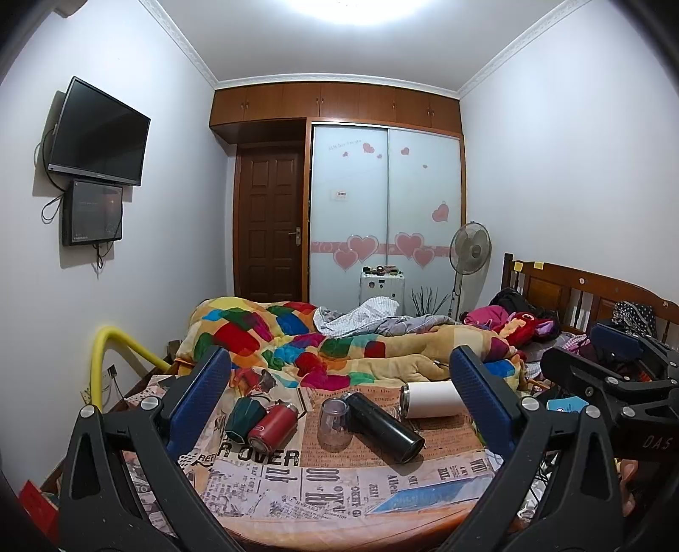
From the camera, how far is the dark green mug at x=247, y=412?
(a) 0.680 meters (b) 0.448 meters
b
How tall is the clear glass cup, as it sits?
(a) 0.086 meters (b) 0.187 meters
a
